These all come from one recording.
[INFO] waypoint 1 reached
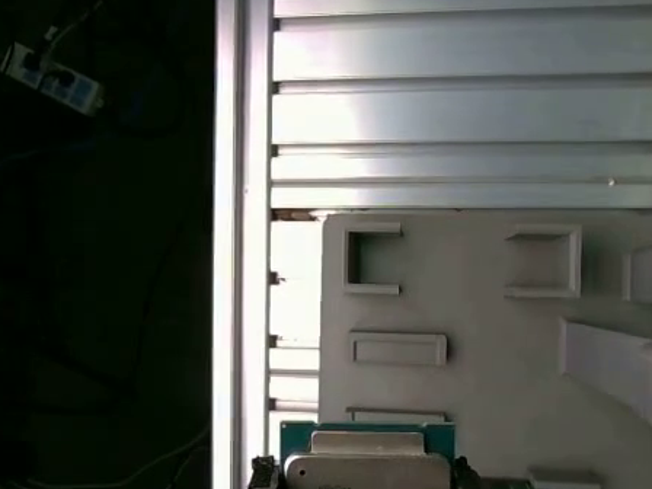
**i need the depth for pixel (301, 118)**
approx. 14.4 inches

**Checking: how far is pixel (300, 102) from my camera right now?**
approx. 14.5 inches

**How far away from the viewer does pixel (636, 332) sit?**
approx. 12.9 inches

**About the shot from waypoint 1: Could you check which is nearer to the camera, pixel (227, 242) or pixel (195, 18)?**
pixel (227, 242)

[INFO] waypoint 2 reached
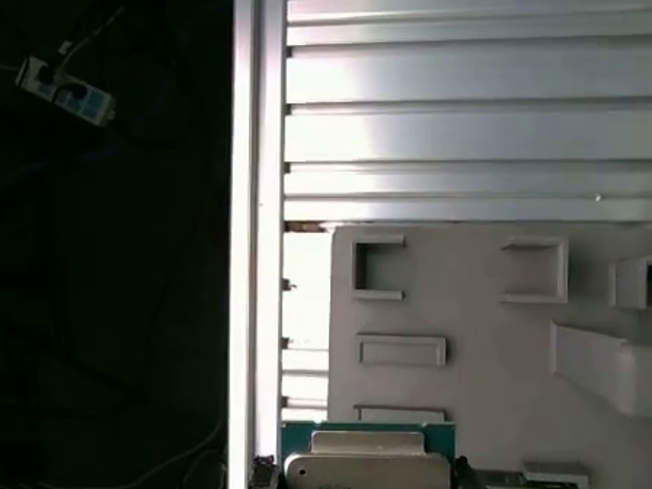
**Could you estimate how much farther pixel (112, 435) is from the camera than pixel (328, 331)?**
approx. 34.1 inches

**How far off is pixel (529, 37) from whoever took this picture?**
approx. 15.0 inches

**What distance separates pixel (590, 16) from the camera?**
approx. 14.8 inches

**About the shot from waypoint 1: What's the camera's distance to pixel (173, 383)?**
approx. 47.5 inches

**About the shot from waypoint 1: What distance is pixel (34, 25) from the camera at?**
approx. 50.2 inches

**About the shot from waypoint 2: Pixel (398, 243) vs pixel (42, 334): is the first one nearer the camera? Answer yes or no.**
yes

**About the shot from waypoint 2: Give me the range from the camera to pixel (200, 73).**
approx. 49.7 inches

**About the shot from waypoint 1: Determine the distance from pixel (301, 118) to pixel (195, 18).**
approx. 38.6 inches

